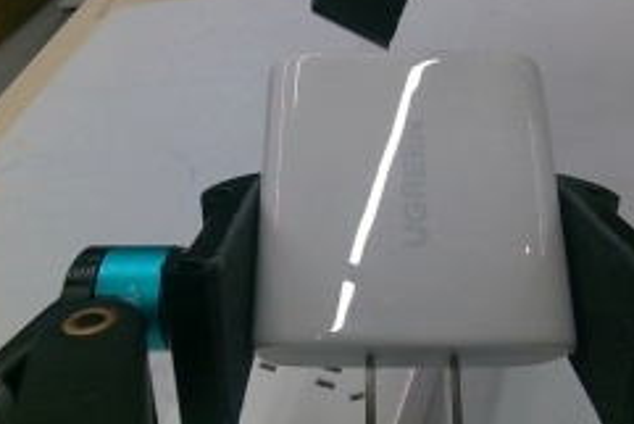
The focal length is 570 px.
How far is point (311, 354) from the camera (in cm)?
9.1
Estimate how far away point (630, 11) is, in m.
0.338
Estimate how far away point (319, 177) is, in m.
0.097
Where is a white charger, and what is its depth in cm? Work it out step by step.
Position in the image: (411, 277)
Endpoints: (259, 259), (564, 259)
Span in the image = 564 - 259 = 305 px
Physical span ≈ 4.9 cm
Distance = focal length · physical span / span in the image = 570 · 4.9 / 305 = 9.2 cm
